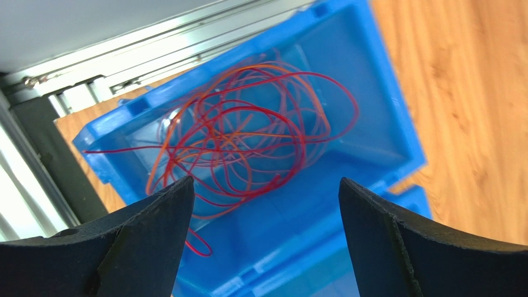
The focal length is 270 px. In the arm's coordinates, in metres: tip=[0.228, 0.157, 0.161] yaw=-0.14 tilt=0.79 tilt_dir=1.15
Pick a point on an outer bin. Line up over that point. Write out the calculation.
Outer bin: at (283, 226)
Spot straight below the gripper: (230, 152)
Error right in the picture ≈ 0.033 m
Error up in the picture ≈ -0.053 m
Picture right, in the arm's axes = (cos(yaw), sin(yaw)) = (cos(-0.14), sin(-0.14)) = (0.990, -0.140)
Picture up, in the arm's axes = (-sin(yaw), cos(yaw)) = (0.140, 0.990)
Move = error right × picture right + error up × picture up = 0.033 × (0.990, -0.140) + (-0.053) × (0.140, 0.990) = (0.025, -0.057) m
New position = tip + move = (0.228, 0.157) + (0.025, -0.057) = (0.253, 0.100) m
Length of the move = √(0.025² + (-0.057)²) = 0.062 m
Already lined up (within 0.02 m)? 0.062 ≥ 0.02, so no
